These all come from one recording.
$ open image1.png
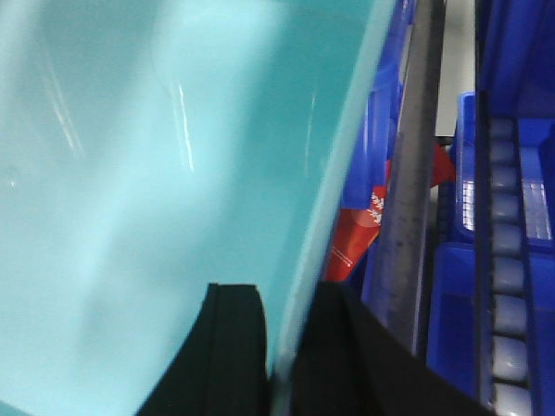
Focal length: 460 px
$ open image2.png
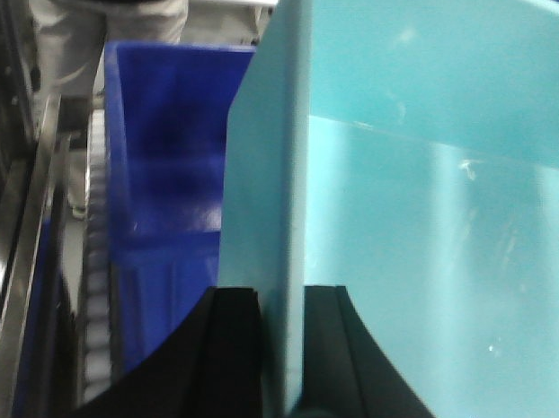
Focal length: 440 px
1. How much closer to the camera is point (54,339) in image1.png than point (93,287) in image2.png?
33.8 centimeters.
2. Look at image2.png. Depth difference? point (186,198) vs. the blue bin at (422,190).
41.7 centimeters.
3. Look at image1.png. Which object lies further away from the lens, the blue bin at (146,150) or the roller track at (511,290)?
The roller track.
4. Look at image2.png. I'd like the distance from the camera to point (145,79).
64.8 centimeters.
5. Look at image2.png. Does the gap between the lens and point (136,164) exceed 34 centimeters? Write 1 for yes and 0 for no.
1
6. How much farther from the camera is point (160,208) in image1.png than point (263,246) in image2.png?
9.2 centimeters.
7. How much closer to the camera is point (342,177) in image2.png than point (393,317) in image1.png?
12.2 centimeters.
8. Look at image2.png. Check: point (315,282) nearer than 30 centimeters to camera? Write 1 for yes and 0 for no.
1
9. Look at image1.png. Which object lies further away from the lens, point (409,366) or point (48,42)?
Point (48,42).
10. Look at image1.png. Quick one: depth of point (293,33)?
21.5 centimeters.
